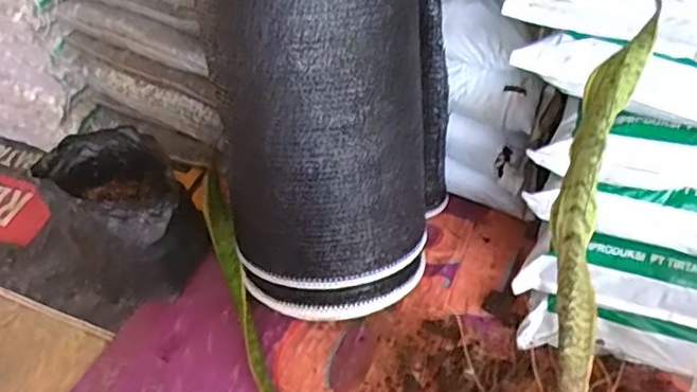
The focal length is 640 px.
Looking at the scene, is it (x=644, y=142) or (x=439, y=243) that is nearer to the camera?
(x=644, y=142)

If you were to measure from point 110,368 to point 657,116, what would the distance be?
748 mm

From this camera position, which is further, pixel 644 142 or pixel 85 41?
pixel 85 41

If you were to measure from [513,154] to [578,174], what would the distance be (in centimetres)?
51.3

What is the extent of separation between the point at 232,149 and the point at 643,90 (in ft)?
1.521

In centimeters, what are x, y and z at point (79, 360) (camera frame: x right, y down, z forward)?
(-37.1, 22.8, 88.6)

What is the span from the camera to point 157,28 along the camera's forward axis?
954mm

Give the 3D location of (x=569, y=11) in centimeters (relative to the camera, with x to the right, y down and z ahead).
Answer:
(23.0, -19.2, 66.7)

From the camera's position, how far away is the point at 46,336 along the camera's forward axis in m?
0.918

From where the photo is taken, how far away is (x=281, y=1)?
640mm

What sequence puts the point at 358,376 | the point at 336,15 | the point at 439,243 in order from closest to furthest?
1. the point at 336,15
2. the point at 358,376
3. the point at 439,243

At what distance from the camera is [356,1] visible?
65.7 cm

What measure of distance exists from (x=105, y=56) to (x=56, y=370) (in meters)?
0.500

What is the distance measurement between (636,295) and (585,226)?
40.3 centimetres

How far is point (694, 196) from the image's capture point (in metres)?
0.713

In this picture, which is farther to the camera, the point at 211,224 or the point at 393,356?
the point at 211,224

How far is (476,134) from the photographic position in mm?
943

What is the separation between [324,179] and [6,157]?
0.734m

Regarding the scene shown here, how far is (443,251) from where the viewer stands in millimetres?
967

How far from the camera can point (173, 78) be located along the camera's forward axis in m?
1.003

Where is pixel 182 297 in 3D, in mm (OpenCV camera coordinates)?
(-241, 147, 930)

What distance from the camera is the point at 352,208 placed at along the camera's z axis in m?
0.747

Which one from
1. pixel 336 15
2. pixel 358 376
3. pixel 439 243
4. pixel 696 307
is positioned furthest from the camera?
pixel 439 243
